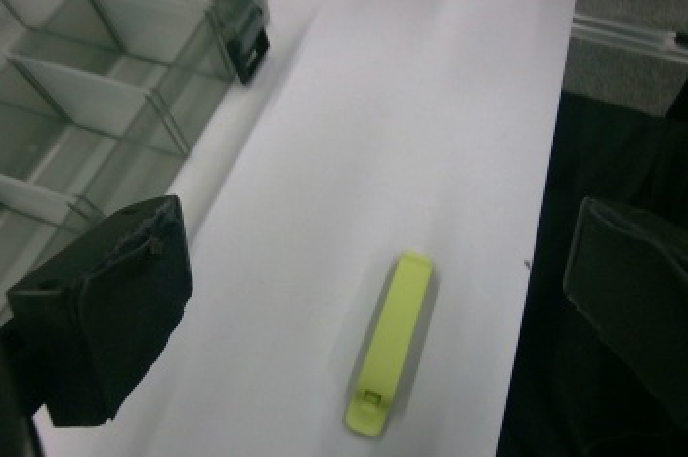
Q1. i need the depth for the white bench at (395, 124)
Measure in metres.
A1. 0.202 metres

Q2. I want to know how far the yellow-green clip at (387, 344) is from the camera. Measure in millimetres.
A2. 149 millimetres

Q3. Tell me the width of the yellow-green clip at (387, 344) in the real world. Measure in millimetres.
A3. 13 millimetres

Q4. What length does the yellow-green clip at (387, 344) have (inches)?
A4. 2.6 inches

